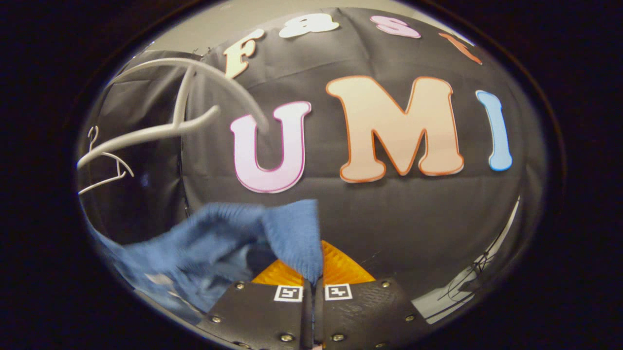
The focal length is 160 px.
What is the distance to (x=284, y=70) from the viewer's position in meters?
0.387

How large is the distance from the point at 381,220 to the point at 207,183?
0.612 m

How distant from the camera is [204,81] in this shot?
0.504 metres

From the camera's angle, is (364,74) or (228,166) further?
(228,166)

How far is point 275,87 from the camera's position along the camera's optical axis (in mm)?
412

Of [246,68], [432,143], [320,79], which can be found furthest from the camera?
[246,68]

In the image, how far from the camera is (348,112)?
34.3 cm

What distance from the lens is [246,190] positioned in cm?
45.4

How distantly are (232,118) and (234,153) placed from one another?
15.6 centimetres

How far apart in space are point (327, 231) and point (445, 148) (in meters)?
0.408

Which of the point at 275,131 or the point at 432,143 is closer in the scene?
the point at 432,143

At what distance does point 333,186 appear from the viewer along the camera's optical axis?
393mm

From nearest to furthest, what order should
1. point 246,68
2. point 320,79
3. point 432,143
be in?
point 432,143 → point 320,79 → point 246,68

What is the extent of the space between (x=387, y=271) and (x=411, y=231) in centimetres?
17.2

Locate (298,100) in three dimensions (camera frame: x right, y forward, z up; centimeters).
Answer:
(-4.2, 39.4, 25.5)

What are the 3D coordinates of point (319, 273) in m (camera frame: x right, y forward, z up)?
(0.004, 0.085, -0.070)

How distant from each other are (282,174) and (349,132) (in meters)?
0.217

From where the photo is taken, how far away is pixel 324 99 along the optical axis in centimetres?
36.7

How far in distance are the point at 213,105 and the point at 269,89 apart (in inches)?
11.81

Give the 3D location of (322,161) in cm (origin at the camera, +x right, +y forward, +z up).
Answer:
(2.4, 39.3, 5.2)

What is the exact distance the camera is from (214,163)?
49.4 cm

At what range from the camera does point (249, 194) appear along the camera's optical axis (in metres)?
0.451

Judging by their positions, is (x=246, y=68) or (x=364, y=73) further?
(x=246, y=68)
